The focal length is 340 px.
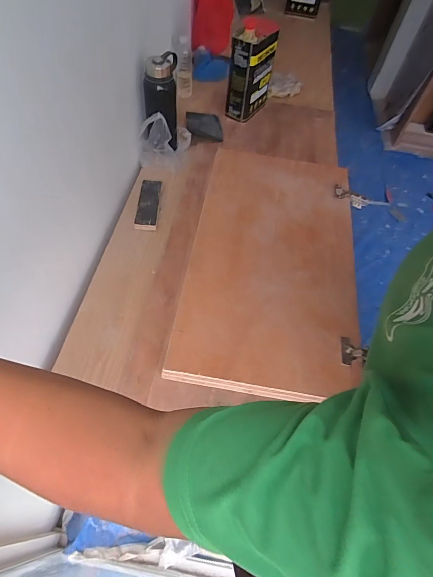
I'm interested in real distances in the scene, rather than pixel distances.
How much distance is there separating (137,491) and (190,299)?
0.530 meters

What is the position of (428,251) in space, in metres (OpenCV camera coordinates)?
(0.281, -0.049, 0.446)

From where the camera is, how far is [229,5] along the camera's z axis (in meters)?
1.284

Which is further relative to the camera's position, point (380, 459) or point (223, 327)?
point (223, 327)

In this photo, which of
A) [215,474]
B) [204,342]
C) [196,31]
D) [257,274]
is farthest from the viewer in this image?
[196,31]

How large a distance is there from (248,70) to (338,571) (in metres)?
1.175

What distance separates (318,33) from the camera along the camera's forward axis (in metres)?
1.626

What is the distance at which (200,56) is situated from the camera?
52.66 inches

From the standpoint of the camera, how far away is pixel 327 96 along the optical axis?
131.5cm

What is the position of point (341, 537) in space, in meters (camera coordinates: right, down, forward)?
(0.059, 0.119, 0.161)

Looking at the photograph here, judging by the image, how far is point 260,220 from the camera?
0.890 m

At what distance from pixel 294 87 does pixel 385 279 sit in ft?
3.183

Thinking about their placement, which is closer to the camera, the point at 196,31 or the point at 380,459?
the point at 380,459

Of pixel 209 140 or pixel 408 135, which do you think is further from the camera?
pixel 408 135

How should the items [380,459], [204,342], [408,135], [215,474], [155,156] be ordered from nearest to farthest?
[380,459] → [215,474] → [204,342] → [155,156] → [408,135]

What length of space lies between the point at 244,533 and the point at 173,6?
4.978 ft

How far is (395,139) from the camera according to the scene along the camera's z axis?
2182 mm

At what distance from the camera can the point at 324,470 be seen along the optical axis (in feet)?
0.580

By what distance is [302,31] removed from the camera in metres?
1.625

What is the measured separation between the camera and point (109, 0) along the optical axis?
106.8 centimetres

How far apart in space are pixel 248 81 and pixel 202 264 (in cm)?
65.9

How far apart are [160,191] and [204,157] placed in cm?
20.5

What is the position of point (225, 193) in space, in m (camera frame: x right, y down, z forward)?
(0.025, -0.267, 0.948)
